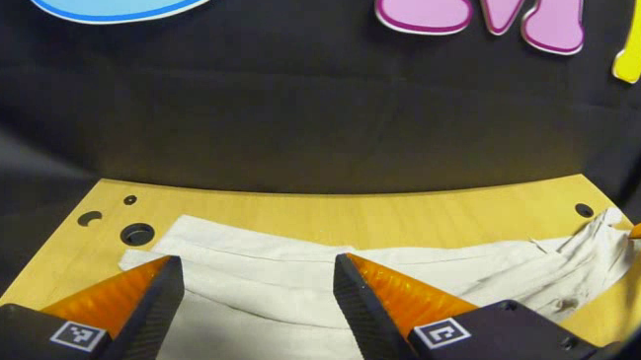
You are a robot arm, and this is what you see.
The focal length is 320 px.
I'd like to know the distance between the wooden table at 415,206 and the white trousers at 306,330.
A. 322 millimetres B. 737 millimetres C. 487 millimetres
A
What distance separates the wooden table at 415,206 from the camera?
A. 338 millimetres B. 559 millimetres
B
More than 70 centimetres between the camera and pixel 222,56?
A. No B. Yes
A
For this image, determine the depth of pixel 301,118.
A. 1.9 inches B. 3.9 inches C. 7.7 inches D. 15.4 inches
D
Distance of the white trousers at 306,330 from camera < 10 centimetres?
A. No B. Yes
A
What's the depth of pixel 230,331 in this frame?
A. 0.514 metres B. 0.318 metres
B
